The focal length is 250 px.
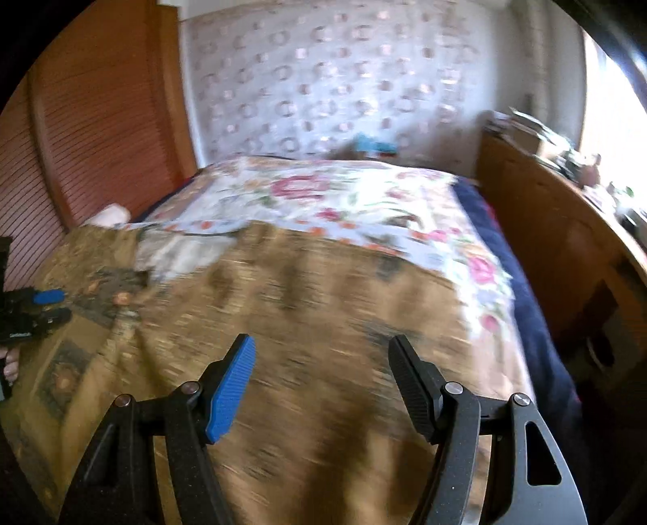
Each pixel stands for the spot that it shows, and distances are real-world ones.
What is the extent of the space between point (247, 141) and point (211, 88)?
0.597 m

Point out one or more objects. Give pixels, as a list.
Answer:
- wooden wardrobe [93,121]

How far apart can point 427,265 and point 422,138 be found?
70.39 inches

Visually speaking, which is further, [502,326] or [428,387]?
[502,326]

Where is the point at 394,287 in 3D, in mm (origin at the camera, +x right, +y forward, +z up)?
(73, 240, -8)

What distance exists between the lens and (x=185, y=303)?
9.07 inches

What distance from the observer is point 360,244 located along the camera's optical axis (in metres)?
0.295

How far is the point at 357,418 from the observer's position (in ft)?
0.492

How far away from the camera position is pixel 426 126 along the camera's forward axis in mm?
1497

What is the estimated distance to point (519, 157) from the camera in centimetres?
102.6

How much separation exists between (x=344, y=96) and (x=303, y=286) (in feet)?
6.003

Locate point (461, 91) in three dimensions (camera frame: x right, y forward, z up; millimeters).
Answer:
(1021, 1229, 1363)

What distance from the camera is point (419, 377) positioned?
0.071 m

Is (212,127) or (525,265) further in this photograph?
(212,127)

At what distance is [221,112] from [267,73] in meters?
0.508

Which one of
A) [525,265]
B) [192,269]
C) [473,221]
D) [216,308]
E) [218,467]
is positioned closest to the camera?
[218,467]

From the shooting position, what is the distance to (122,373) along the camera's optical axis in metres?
0.174

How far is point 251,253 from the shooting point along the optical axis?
0.923ft
